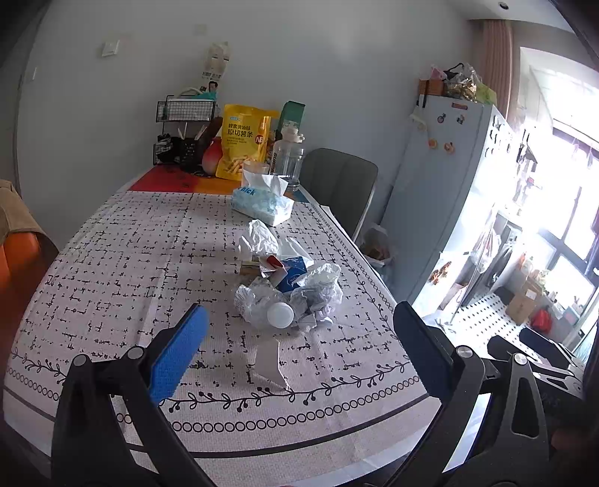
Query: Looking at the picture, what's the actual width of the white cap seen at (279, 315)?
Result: Probably around 33 mm.
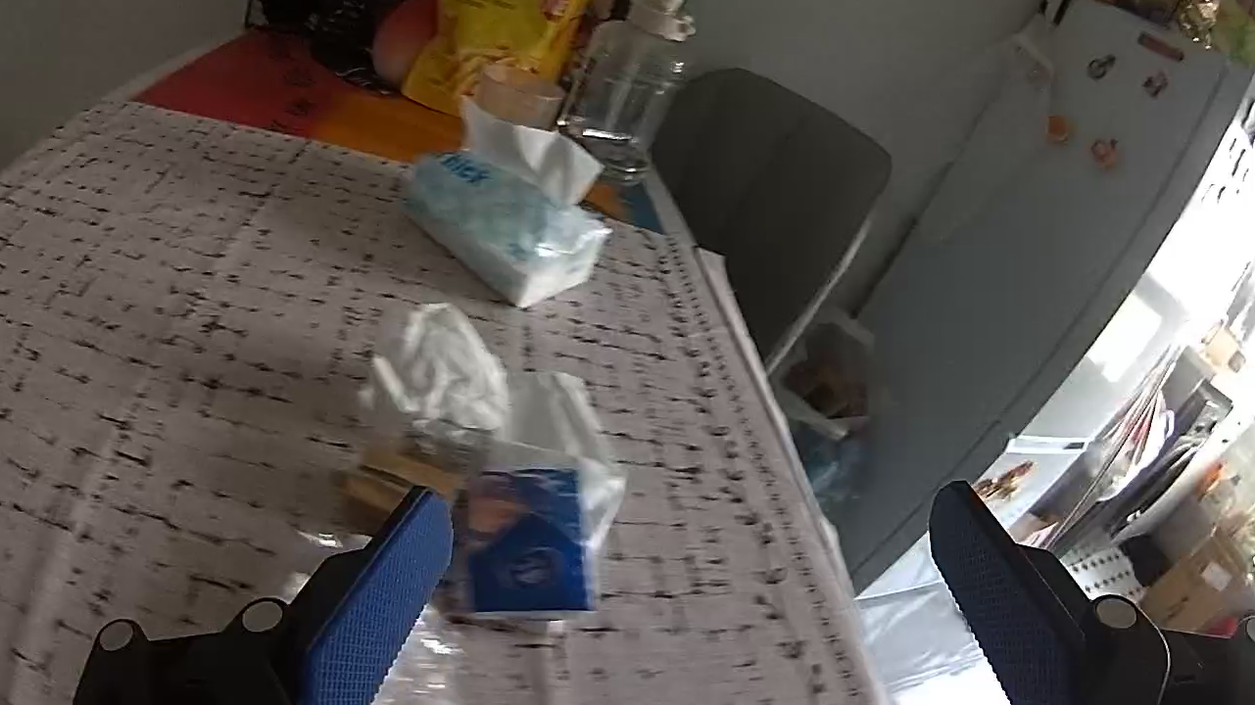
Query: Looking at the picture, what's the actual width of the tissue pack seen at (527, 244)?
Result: Probably around 77 mm.
